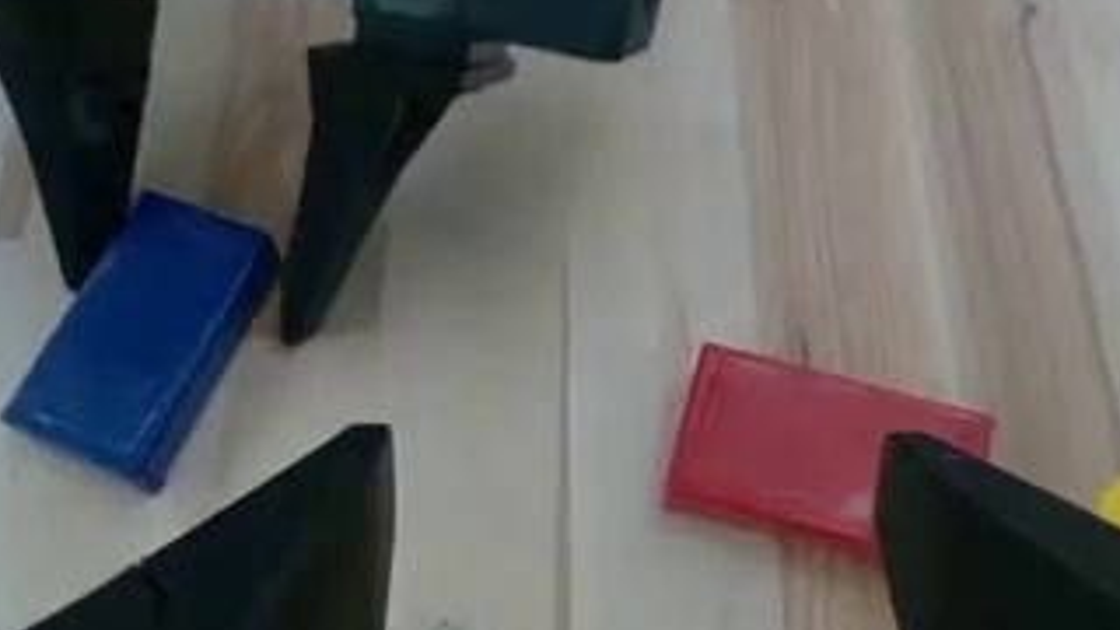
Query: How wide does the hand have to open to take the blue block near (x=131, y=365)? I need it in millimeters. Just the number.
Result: 37
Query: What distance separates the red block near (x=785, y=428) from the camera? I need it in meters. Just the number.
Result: 0.236
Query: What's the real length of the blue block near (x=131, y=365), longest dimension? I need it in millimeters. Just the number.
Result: 62
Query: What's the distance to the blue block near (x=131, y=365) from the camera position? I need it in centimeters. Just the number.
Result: 25.1
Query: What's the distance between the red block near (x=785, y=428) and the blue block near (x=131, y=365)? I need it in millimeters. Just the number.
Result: 143
